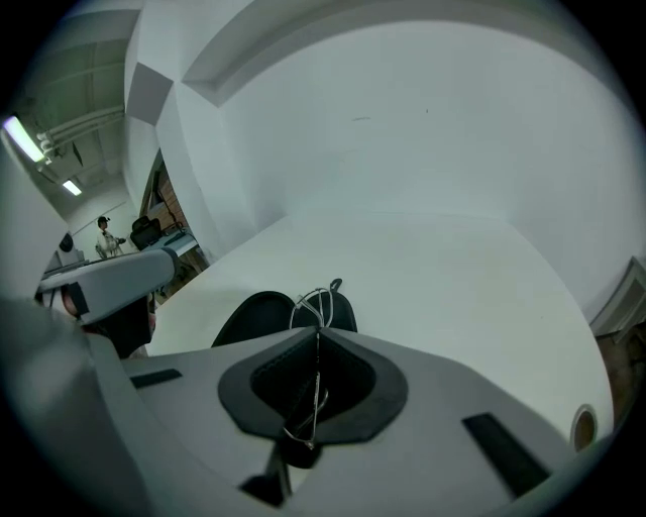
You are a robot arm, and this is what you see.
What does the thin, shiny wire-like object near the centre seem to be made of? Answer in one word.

Metal

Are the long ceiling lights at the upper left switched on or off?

Switched on

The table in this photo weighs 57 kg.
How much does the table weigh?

The table weighs 57 kg.

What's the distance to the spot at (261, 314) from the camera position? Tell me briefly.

17.7 cm, roughly.

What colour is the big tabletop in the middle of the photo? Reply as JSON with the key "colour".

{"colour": "white"}

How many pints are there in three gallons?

24 pints

